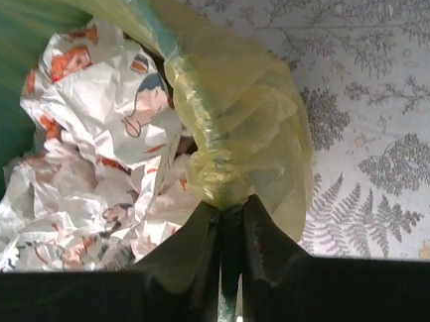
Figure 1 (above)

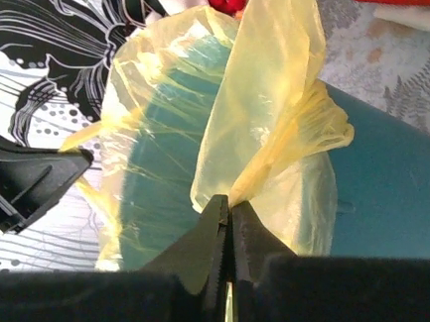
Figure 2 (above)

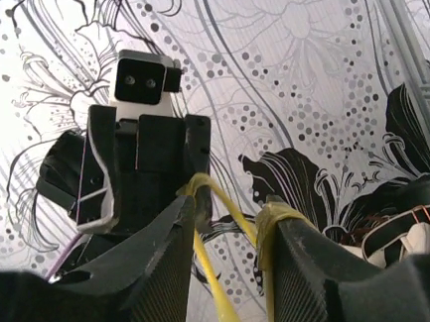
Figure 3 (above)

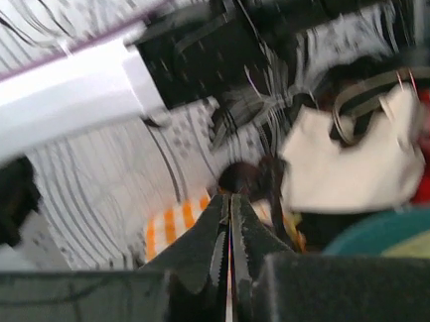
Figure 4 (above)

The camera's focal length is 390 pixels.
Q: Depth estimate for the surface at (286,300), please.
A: ~3.2 centimeters
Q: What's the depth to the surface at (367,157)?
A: ~65.0 centimeters
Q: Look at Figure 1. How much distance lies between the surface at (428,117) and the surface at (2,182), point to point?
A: ~36.3 centimeters
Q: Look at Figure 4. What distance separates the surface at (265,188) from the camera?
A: ~74.7 centimeters
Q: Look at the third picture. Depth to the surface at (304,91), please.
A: ~79.8 centimeters
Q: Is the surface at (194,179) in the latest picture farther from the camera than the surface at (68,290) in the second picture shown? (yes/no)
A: yes
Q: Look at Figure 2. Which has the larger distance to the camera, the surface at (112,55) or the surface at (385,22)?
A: the surface at (112,55)
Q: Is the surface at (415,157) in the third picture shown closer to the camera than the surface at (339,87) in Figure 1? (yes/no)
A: no
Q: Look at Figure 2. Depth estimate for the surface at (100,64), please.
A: ~85.7 centimeters
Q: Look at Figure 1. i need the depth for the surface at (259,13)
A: ~38.5 centimeters
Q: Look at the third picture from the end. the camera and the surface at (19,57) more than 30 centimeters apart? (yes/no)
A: yes
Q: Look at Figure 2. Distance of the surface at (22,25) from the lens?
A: ~76.4 centimeters
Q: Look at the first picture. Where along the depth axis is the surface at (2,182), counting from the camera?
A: ~30.2 centimeters
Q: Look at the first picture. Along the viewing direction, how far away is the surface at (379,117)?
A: ~35.5 centimeters
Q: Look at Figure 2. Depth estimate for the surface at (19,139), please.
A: ~80.0 centimeters
